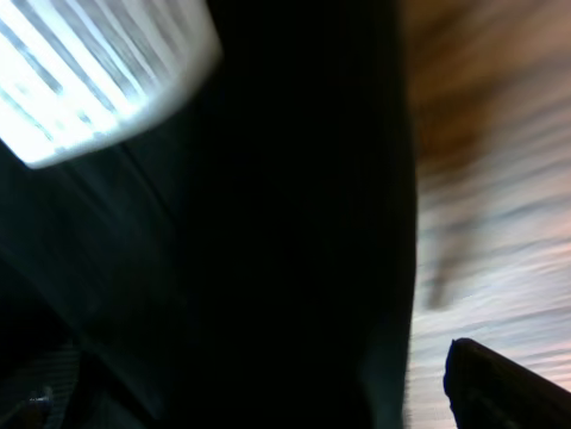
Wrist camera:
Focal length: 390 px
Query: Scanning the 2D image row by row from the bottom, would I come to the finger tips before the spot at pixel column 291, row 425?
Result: no
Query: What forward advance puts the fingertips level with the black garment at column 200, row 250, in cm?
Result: 1.5
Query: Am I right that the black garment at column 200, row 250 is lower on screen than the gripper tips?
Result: no
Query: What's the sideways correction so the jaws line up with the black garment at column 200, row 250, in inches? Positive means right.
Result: -0.6
